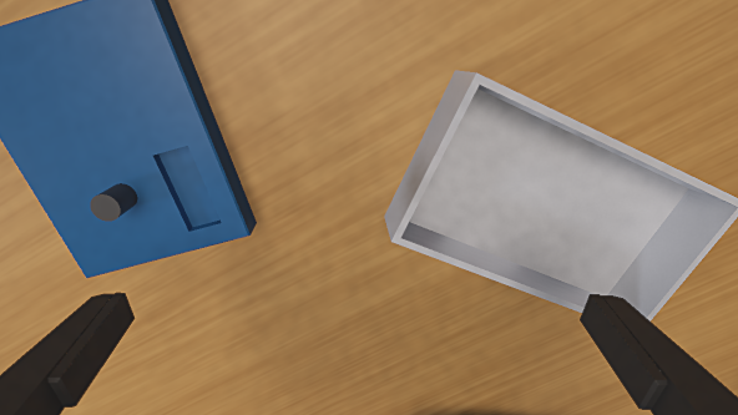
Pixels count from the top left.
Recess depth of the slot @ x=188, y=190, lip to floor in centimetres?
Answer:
about 0.3 centimetres
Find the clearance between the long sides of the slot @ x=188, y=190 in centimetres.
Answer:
about 1.0 centimetres
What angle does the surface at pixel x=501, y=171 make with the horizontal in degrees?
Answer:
about 0 degrees
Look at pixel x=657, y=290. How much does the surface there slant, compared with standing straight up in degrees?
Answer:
about 1 degree
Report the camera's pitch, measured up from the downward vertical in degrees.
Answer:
about 21 degrees
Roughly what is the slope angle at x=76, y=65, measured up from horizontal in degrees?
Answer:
about 0 degrees
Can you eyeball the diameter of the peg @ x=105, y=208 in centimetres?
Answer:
about 0.7 centimetres
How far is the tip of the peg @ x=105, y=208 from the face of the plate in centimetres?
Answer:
about 0.9 centimetres
